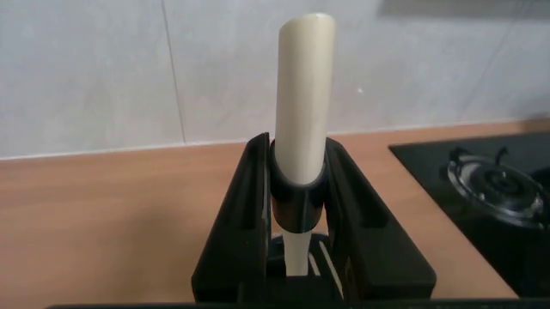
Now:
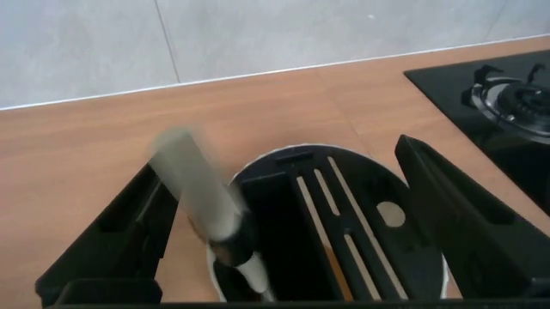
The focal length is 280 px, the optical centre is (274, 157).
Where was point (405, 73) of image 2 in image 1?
[389, 147]
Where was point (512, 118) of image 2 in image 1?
[483, 196]
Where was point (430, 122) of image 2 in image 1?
[411, 195]
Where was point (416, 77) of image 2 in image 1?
[399, 152]
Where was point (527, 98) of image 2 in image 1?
[495, 179]
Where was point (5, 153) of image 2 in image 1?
[15, 201]
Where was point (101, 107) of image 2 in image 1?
[110, 161]
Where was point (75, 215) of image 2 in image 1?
[75, 268]
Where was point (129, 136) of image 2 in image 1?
[134, 191]
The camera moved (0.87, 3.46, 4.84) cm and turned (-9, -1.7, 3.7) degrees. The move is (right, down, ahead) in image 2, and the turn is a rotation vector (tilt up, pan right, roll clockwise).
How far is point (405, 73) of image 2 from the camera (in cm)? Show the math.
Same point in image 1: (389, 147)
Lens distortion: small
Corrected for the turn = (389, 147) rotated by (9, 1.7, -3.7) degrees = (399, 94)
Parallax in y = 94 - 73 = 21 px
Pixels from centre = 94 - 157 = -63 px
Depth = (focal length * move down - pixels from centre * move ahead) / parallax = (280 * 3.46 - (-63) * 4.84) / 21 = (968.8 - (-304.92)) / 21 = 1273.72 / 21 = 60.7 cm
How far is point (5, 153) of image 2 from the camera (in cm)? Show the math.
Same point in image 1: (15, 201)
Lens distortion: too large to triangulate
Depth by eye: about 45.7 cm
